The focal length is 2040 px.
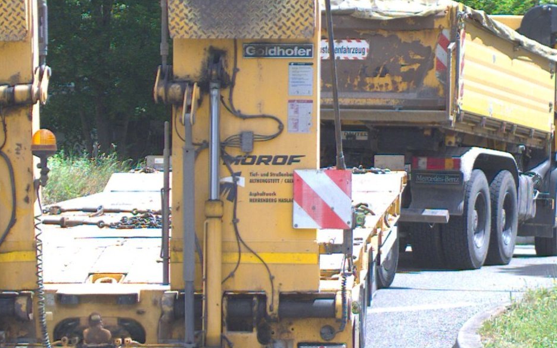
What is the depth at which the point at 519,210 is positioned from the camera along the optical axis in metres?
23.0

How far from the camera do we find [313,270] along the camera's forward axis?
9.79 metres

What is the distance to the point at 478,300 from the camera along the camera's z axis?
17345 millimetres

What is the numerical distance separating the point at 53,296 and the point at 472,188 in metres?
11.5

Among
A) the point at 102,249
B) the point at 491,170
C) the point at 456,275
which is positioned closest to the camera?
the point at 102,249

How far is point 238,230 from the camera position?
383 inches

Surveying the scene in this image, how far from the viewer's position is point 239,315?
9.80 metres

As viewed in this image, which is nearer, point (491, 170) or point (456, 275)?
point (456, 275)

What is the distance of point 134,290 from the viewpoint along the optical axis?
33.2 feet

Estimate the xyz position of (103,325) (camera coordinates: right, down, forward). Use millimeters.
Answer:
(-866, 746, 10098)

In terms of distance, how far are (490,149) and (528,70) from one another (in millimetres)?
1848

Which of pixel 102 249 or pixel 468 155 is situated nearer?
pixel 102 249

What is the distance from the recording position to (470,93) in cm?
2044

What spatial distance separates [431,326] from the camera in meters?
15.1

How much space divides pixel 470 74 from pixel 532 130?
9.91 feet

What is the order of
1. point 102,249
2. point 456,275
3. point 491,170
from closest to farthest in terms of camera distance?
point 102,249 < point 456,275 < point 491,170

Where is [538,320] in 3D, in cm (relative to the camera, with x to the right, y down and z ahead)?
(183, 103, 1440)

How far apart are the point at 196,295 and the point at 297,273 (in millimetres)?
496

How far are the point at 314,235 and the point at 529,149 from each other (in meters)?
14.1

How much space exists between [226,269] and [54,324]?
91 centimetres

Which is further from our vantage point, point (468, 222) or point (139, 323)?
point (468, 222)

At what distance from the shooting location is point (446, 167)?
823 inches

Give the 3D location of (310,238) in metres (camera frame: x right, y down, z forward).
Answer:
(0.15, 0.30, 9.74)
